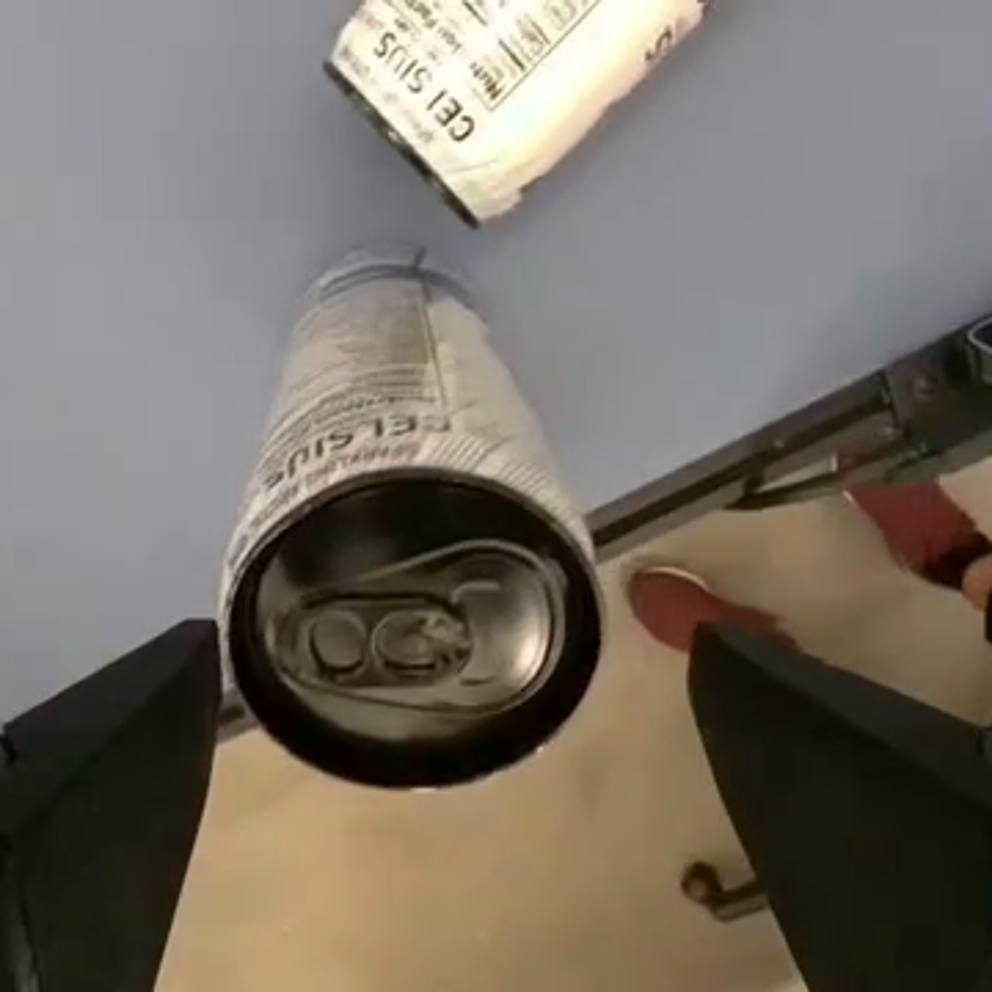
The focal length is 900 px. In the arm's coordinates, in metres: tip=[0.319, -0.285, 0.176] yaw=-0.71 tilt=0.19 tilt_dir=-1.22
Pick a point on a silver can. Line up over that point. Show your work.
Silver can: pixel (409, 621)
Spot straight below the gripper: (432, 605)
Offset right in the picture ≈ -0.003 m
Offset up in the picture ≈ -0.003 m
Picture right, in the arm's axes = (cos(yaw), sin(yaw)) = (cos(-0.71), sin(-0.71)) = (0.758, -0.652)
Picture up, in the arm's axes = (-sin(yaw), cos(yaw)) = (0.652, 0.758)
Move = offset right × picture right + offset up × picture up = -0.003 × (0.758, -0.652) + (-0.003) × (0.652, 0.758) = (-0.004, 0.000) m
Goal = tip + move = (0.319, -0.285) + (-0.004, 0.000) = (0.315, -0.285) m
Distance to move = √((-0.004)² + 0.000²) = 0.004 m
Lined up before moving (within 0.02 m)? 0.004 < 0.02, so yes
